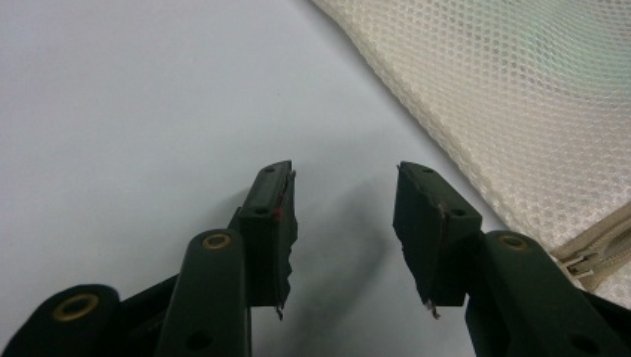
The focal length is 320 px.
[request] farther from camera: the zipper at (596, 253) or the spot at pixel (572, 136)?
[reply] spot at pixel (572, 136)
[request] I'm trying to tell which is farther from the camera, the spot at pixel (93, 231) or the spot at pixel (374, 131).
[reply] spot at pixel (374, 131)
[request] Estimate how far the spot at pixel (572, 136) lies from the zipper at (596, 253) in the physical scene. (Unit: mm)
[reply] 52
[request] What's the camera's distance to the spot at pixel (215, 203) in mm?
[reply] 120
[request] For this image, determine the depth of the spot at pixel (51, 264). (Unit: mm)
[reply] 108
[request] The spot at pixel (548, 155) — depth in mm?
[reply] 134
[request] distance camera the spot at pixel (79, 54)
(Unit: mm)
[reply] 148
[request] Distance of the spot at pixel (215, 203) relative to the spot at pixel (374, 131) in mm?
[reply] 71
